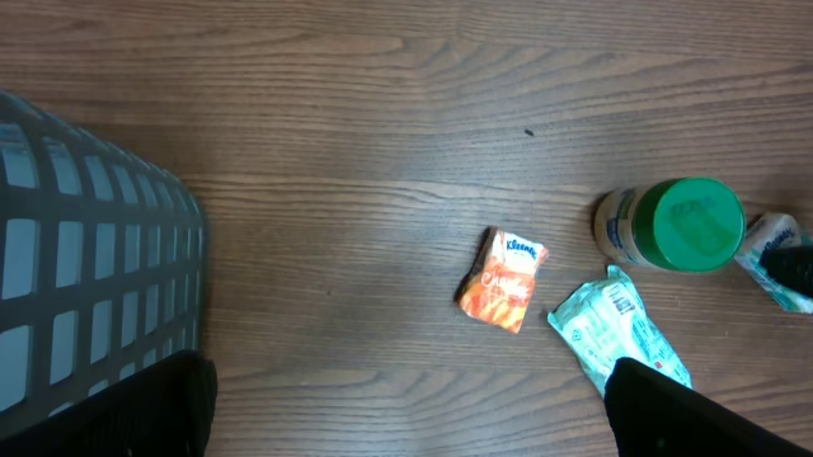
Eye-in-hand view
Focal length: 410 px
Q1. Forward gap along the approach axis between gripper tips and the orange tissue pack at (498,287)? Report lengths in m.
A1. Around 0.202 metres.

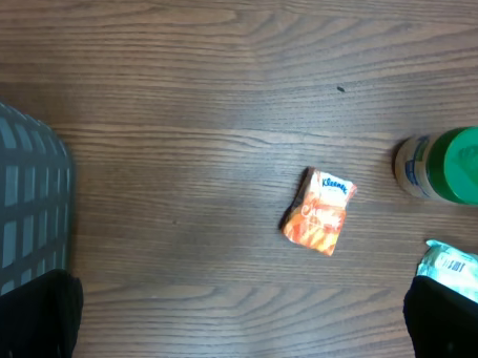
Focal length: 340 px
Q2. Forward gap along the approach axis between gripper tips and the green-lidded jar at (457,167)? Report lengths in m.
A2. Around 0.178 metres.

